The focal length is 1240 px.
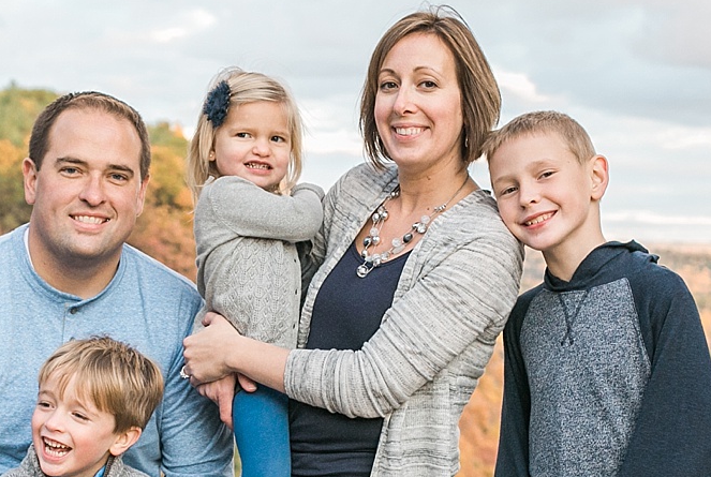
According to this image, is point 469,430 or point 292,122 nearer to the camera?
point 292,122

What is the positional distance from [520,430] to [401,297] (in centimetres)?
34

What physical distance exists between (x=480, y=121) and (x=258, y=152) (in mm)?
475

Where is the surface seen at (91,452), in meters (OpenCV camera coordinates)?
(-0.47, 0.38, 2.18)

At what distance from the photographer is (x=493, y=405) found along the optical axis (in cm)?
719

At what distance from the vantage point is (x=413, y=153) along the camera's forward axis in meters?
2.48

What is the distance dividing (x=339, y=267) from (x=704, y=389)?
0.75 m

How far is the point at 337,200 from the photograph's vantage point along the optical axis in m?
2.67

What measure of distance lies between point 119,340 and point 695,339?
1108 millimetres

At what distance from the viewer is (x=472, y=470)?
7060mm

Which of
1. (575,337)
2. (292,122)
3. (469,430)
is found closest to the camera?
(575,337)

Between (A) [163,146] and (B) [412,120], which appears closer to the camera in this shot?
(B) [412,120]

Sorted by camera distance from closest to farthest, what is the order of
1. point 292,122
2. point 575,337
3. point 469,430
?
point 575,337, point 292,122, point 469,430

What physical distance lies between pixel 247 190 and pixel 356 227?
0.24m

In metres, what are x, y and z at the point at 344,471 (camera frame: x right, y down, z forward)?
(-0.02, 0.45, 2.38)

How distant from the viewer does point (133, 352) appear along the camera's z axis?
2.27 m

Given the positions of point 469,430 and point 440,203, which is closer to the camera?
point 440,203

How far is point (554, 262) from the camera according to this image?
239 centimetres

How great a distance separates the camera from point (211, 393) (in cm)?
247

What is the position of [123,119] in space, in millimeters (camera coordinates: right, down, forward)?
(-480, -248, 2567)

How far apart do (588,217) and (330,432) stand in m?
0.63

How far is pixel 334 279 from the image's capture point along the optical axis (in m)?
2.53

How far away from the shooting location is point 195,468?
99.0 inches
